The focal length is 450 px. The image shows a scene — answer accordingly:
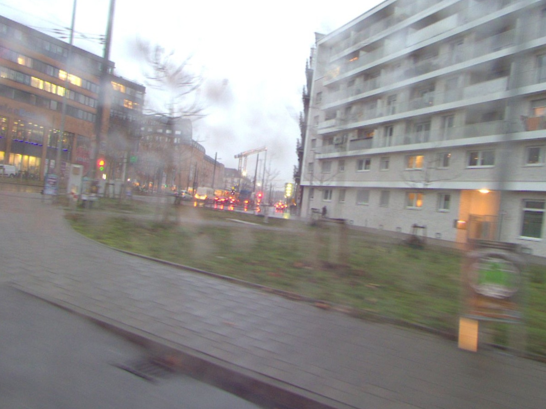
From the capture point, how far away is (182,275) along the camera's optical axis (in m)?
7.41

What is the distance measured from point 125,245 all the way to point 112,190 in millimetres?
26956

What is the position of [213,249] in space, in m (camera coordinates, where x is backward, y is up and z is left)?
(-11.34, -1.09, 1.52)

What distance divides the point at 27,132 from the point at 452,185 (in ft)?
124

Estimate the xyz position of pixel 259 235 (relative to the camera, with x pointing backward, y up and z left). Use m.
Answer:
(-16.69, -1.11, 0.50)

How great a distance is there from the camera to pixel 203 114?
13.9 m

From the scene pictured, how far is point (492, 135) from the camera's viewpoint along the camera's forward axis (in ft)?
99.6

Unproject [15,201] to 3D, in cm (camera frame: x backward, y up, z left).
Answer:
(-1851, 12, 1068)

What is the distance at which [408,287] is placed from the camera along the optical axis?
9.29 metres

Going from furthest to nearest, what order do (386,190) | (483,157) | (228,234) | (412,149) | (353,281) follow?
(386,190), (412,149), (483,157), (228,234), (353,281)

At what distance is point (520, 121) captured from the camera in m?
5.42

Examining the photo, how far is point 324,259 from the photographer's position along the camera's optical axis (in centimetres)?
1186

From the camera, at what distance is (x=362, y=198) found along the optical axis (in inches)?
1805

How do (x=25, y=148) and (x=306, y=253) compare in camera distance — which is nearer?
(x=306, y=253)

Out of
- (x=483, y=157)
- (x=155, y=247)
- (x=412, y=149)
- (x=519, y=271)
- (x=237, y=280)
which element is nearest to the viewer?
(x=519, y=271)

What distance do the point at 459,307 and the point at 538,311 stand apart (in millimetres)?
2051

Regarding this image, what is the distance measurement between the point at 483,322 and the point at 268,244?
9205mm

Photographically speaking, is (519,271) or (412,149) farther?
(412,149)

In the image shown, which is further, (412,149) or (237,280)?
(412,149)

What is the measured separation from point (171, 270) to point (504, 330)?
17.0 feet

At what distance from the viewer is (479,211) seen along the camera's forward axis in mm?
34307

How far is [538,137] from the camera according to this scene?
27.2m

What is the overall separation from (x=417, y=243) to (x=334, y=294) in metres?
15.6
